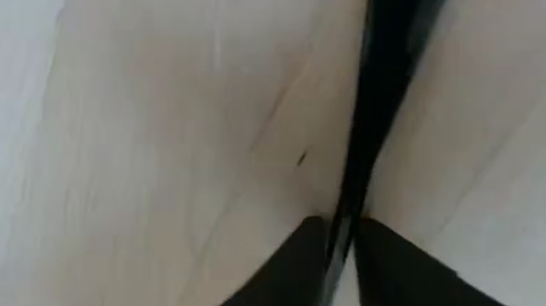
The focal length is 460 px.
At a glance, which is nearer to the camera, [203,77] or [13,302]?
[203,77]

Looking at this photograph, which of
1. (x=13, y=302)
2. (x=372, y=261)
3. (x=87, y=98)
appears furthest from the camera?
(x=13, y=302)

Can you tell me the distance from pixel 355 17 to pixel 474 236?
61 millimetres

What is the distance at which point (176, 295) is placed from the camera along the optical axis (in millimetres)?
129

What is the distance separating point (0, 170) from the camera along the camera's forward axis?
118 mm

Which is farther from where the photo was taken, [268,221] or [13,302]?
[13,302]

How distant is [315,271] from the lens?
0.251ft

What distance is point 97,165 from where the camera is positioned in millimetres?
115

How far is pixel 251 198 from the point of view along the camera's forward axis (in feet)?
0.37

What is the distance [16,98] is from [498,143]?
4.36 inches

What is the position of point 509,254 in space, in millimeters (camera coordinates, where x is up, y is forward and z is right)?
(-25, 112, 59)

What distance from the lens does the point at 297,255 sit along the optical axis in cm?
8.1

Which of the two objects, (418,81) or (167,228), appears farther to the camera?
(167,228)

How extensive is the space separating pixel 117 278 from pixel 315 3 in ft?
0.29

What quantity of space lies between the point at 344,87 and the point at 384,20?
1.6 cm

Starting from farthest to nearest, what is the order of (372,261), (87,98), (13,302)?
(13,302) > (87,98) > (372,261)

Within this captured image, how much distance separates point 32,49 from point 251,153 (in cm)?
5.4

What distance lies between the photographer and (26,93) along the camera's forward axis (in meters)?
0.11

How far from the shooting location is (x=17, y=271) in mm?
132

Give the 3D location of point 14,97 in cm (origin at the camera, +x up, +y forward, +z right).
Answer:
(1.3, 10.9, -6.0)

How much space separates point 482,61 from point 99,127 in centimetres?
8.7

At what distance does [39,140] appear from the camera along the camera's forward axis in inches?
4.47

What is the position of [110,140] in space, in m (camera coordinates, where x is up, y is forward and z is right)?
(0.003, 0.111, -0.038)
